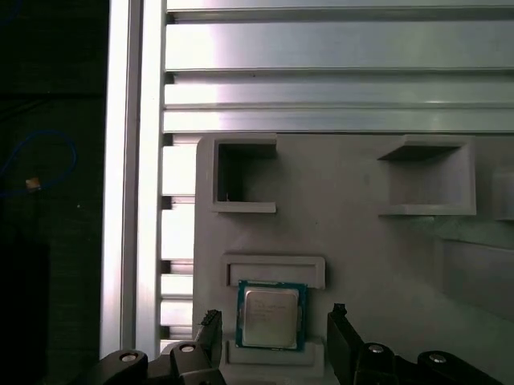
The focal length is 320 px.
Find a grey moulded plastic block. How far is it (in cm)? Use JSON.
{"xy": [295, 269], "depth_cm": 17.8}
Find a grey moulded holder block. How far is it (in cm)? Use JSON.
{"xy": [430, 168], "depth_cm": 17.6}
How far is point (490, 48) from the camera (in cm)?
19.7
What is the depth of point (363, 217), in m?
0.187
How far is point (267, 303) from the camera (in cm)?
17.3
